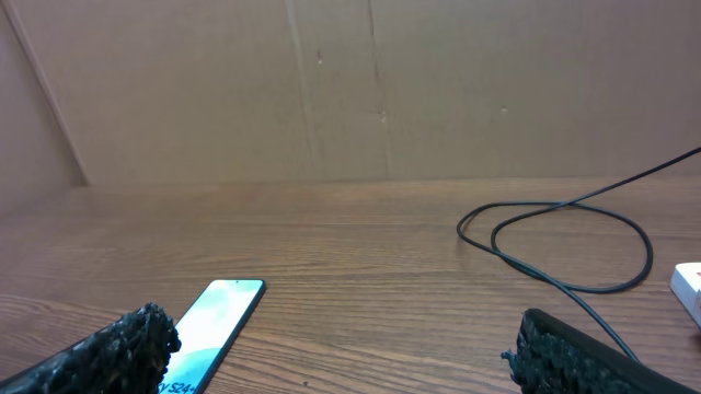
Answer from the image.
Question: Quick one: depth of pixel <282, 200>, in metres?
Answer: About 0.658 metres.

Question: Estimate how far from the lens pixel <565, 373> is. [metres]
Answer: About 0.076 metres.

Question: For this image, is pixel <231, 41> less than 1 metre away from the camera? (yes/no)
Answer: Yes.

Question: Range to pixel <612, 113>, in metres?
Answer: About 0.503 metres.

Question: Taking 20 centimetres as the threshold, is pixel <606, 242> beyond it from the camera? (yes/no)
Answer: Yes.

